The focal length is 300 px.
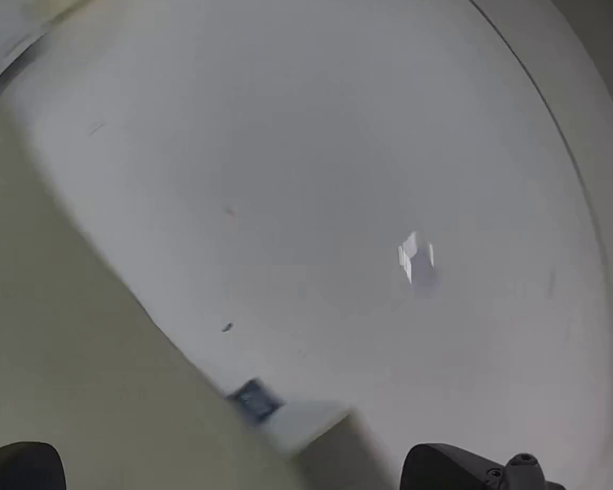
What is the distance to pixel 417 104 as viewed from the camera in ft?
4.272

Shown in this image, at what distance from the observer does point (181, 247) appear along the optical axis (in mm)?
1020

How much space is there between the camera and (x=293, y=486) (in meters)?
0.745

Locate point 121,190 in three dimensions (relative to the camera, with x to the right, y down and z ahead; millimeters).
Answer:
(-672, -229, 973)

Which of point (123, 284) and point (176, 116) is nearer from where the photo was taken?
point (123, 284)

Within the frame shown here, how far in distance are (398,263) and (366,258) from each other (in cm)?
14.7

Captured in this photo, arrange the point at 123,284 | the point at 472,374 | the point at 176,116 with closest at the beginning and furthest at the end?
the point at 123,284
the point at 176,116
the point at 472,374

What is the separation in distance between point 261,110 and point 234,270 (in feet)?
2.102

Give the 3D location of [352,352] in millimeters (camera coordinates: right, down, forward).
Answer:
(197, 420, 1158)

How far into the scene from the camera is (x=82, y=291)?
638mm

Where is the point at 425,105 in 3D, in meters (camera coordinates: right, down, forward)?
(0.585, -0.673, 1.312)

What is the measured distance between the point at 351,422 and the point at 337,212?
821mm

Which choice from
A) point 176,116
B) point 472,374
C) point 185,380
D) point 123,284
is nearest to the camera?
point 185,380

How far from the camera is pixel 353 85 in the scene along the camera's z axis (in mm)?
1233

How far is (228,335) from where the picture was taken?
1.046m

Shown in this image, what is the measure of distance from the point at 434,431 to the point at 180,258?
1432mm

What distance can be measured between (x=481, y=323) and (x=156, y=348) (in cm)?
143.8

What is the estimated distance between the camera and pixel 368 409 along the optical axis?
1.166 m

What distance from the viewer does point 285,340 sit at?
1.100 meters

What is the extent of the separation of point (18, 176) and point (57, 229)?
0.250 metres

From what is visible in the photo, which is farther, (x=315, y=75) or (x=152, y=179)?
(x=315, y=75)

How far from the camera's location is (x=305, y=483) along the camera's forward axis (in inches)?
32.10

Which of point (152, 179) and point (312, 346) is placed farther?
point (312, 346)
